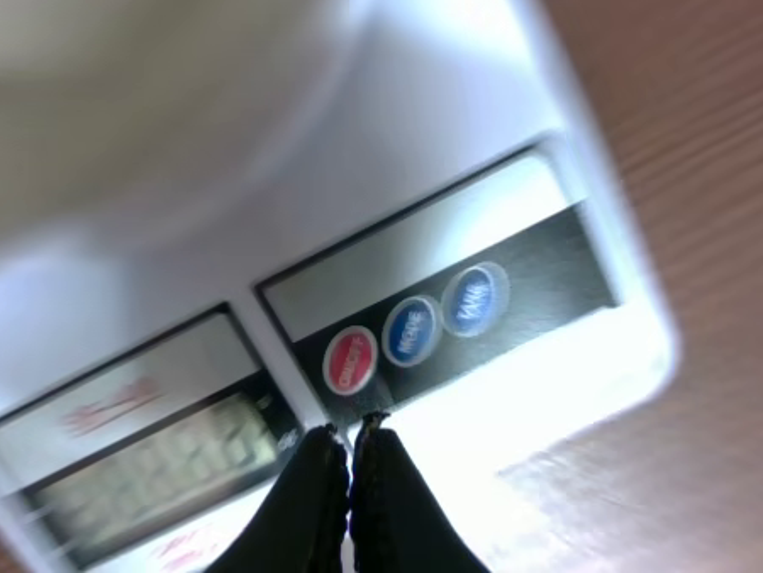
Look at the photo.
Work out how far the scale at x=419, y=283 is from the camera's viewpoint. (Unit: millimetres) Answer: Approx. 116 millimetres.
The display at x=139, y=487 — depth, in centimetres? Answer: Approx. 12.3 centimetres.
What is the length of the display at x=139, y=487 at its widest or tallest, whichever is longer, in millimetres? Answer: Approx. 55 millimetres.
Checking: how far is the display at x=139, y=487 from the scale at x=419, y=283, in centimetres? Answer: Approx. 7.7 centimetres.
